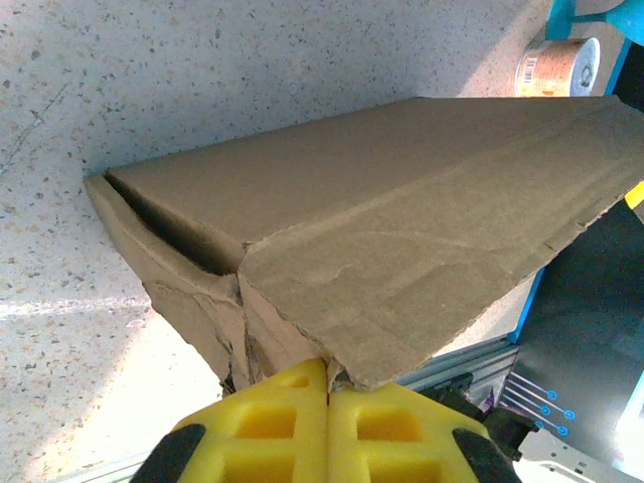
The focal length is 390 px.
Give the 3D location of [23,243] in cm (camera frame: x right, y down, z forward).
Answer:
(-15.6, 0.1, 20.3)

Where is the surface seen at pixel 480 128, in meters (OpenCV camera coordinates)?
(0.087, -0.062, 0.213)

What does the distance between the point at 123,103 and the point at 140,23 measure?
4.2cm

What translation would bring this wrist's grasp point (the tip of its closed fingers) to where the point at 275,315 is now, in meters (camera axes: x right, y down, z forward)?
(-0.013, -0.016, 0.003)

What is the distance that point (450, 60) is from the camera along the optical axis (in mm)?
380

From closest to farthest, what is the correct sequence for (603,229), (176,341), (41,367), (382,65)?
(41,367), (176,341), (382,65), (603,229)

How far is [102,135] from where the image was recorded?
0.691 feet

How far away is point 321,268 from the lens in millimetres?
107

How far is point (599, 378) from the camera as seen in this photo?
0.727 m

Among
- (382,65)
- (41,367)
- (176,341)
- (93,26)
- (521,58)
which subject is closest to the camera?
(93,26)

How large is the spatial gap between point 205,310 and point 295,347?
5.4 cm

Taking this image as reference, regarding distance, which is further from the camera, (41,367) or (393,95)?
(393,95)

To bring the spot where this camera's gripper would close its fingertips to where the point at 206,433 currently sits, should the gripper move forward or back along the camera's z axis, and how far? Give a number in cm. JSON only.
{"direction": "back", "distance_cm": 3.2}

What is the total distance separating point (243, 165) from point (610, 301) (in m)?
0.793

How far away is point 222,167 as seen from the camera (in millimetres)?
193

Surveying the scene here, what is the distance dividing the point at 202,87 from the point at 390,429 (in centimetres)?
22.6

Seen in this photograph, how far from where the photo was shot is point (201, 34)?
0.743ft

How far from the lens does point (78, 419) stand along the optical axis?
0.253m

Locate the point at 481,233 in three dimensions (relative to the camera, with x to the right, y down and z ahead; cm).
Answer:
(5.1, -0.2, 12.6)

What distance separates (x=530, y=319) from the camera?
815 millimetres

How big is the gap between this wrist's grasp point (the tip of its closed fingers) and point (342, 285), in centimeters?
2.5

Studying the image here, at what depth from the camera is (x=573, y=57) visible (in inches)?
16.73

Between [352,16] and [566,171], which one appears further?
[352,16]

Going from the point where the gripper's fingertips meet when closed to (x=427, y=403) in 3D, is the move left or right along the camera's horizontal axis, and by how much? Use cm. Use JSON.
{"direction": "right", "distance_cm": 1.8}

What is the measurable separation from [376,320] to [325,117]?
9.50 inches

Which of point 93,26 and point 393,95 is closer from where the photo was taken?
point 93,26

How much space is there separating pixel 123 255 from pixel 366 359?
17.7 cm
